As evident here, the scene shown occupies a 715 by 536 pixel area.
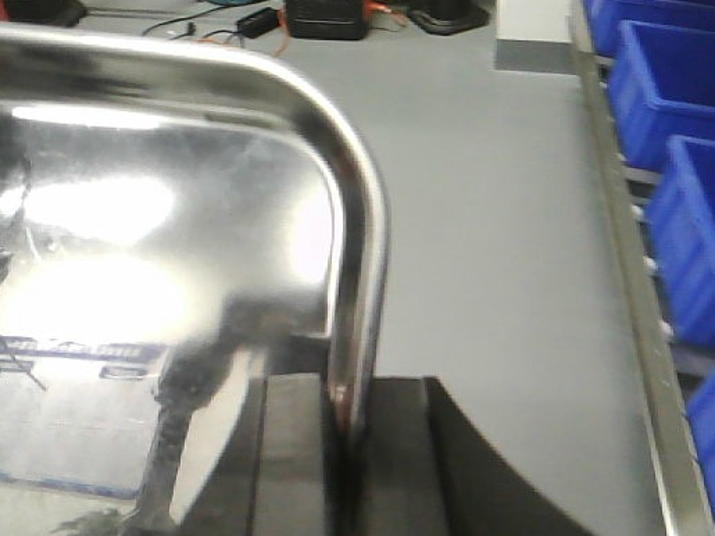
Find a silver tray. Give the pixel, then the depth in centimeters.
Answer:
[165, 206], 17.8 centimeters

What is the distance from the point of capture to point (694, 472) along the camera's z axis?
952mm

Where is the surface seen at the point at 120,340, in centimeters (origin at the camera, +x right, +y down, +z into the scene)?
(-5.7, 1.7, 16.3)

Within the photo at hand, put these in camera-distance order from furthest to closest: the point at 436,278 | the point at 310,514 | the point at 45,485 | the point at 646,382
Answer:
the point at 436,278
the point at 646,382
the point at 45,485
the point at 310,514

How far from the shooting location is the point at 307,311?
0.167m

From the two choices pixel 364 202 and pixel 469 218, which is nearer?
pixel 364 202

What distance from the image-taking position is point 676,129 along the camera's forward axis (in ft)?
4.103

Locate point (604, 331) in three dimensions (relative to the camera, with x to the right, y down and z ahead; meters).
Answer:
(0.524, 0.133, 1.488)

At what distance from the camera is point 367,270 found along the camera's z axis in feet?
0.499

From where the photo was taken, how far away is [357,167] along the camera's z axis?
0.164 meters

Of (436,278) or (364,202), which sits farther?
(436,278)

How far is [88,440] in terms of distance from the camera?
15.5cm

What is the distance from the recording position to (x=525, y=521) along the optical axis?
8.0 cm

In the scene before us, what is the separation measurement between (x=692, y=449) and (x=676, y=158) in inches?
17.03

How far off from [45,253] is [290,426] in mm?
107

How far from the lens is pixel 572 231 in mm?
1742

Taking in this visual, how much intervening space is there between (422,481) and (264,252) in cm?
8.9

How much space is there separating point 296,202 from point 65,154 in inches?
2.49
